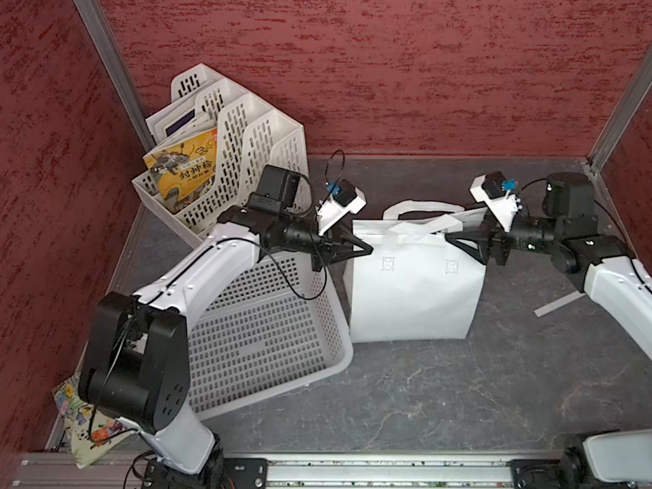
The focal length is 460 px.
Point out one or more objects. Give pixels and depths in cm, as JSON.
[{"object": "white perforated plastic basket", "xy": [279, 323], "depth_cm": 92.7}, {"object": "yellow illustrated book", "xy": [181, 170], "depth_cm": 98.3}, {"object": "white booklet with blue stripe", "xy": [188, 121], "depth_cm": 96.8}, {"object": "aluminium base rail", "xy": [300, 486], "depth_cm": 76.4}, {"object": "strip of white tape", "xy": [548, 308], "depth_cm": 95.9}]
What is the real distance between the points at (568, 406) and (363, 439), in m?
0.380
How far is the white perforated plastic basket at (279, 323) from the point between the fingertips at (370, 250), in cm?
27.7
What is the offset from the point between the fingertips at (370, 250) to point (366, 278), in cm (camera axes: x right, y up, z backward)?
-0.6, -5.0, -1.1
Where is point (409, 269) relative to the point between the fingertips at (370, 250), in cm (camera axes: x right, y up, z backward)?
6.8, -3.4, -0.8
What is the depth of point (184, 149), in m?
0.950
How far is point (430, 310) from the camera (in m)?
0.829
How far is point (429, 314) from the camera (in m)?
0.831
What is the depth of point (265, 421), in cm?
82.0
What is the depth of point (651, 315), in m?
0.507
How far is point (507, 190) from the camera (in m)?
0.693
